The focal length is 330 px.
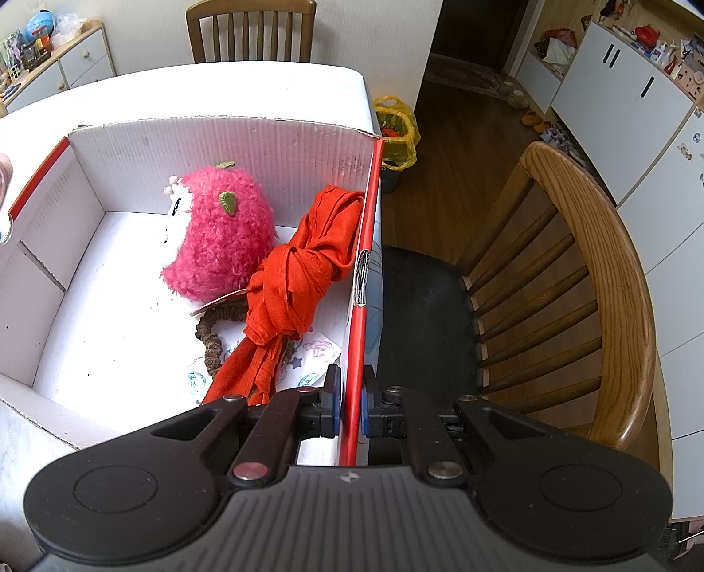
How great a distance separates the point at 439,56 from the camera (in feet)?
6.189

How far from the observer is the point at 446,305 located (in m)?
0.608

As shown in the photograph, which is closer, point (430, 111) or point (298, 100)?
point (298, 100)

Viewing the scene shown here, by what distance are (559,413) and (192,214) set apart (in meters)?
1.057

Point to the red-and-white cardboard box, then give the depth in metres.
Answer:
(219, 144), 0.201 metres

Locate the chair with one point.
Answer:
[596, 286]

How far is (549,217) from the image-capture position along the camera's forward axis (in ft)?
1.374

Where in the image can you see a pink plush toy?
[219, 233]

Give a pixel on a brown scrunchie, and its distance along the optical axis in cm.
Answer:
(209, 339), 21.5 cm

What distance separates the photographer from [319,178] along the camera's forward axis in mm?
221

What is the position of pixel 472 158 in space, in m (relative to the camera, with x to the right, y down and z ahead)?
(0.558, -0.605, 1.402)

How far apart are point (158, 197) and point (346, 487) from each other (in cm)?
28.5

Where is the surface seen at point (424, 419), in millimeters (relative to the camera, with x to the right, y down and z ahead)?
(18, 34, 78)

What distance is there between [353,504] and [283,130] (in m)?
0.200

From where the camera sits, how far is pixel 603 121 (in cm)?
119.1

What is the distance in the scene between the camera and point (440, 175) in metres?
1.311

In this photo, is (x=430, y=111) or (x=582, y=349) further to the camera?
(x=430, y=111)

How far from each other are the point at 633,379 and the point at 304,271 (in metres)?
0.322

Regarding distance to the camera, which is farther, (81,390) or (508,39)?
(508,39)

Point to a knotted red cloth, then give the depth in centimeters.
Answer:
(298, 272), 18.8 centimeters

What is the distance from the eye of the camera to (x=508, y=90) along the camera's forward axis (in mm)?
1743

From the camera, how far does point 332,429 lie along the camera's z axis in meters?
0.090
